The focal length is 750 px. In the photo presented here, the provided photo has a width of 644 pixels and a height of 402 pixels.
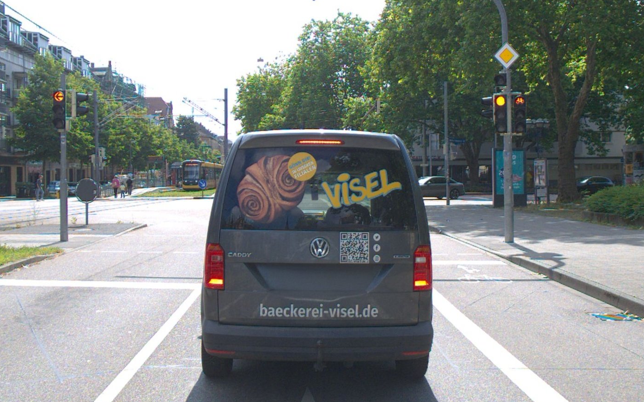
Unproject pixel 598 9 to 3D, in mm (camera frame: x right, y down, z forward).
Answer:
(10071, -6646, 27026)

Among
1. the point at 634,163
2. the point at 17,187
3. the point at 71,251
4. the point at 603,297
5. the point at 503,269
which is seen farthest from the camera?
the point at 17,187

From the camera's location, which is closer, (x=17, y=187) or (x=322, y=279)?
(x=322, y=279)

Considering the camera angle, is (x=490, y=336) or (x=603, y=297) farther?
(x=603, y=297)

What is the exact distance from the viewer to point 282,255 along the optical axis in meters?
4.99

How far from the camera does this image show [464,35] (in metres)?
33.1

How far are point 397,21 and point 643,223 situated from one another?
75.1 ft

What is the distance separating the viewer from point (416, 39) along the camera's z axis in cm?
3627

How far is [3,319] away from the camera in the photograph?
7.84m

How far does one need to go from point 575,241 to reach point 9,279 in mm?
11265

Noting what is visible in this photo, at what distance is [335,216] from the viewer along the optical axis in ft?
24.2

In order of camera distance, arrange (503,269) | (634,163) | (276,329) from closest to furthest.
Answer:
(276,329), (503,269), (634,163)

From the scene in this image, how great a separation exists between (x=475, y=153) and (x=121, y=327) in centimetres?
7187

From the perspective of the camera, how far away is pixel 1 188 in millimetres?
76737

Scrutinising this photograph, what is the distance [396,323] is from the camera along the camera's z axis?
5.02 meters

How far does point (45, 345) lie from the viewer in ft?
21.9

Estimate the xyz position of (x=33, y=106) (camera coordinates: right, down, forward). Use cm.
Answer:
(-2900, -902, 7453)

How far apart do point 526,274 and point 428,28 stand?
77.8ft

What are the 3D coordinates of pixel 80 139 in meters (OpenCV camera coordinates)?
(-24.58, -6.01, 75.53)

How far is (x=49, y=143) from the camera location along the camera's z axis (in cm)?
7268

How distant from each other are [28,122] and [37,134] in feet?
5.99

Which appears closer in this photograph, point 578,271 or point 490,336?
point 490,336

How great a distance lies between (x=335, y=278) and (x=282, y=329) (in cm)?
52
